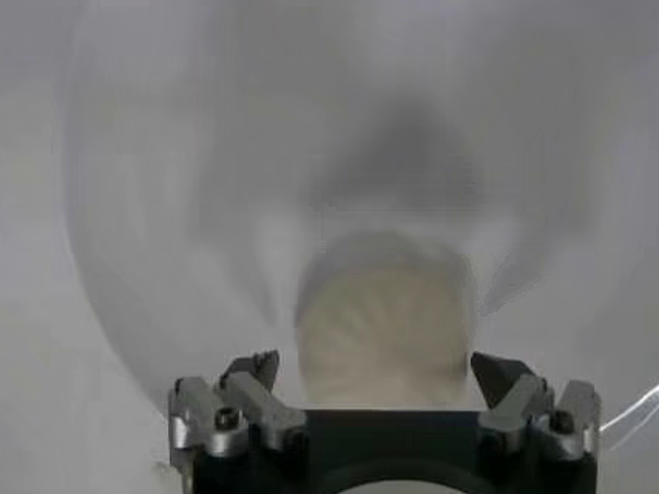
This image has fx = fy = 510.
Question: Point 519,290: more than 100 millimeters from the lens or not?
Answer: Yes

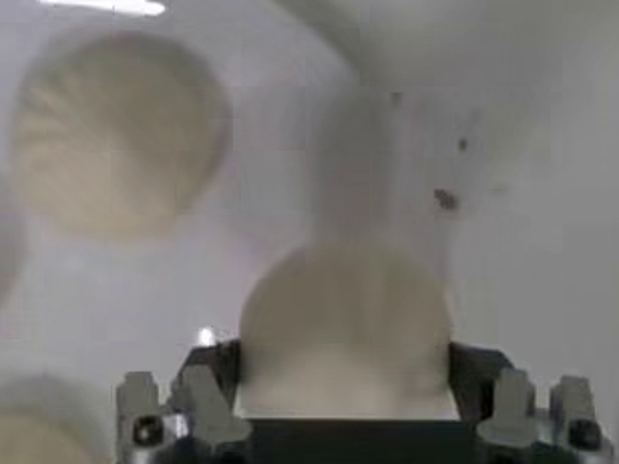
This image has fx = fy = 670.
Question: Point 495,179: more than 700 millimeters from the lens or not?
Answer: No

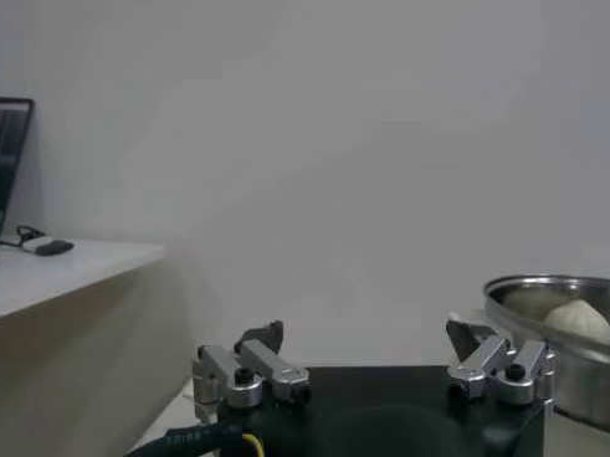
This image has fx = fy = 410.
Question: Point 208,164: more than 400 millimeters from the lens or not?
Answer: Yes

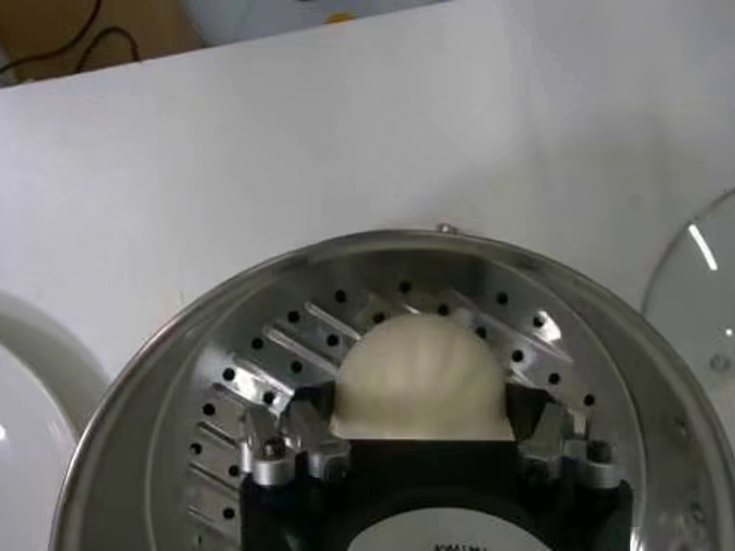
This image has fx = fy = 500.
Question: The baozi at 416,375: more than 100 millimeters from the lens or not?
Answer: Yes

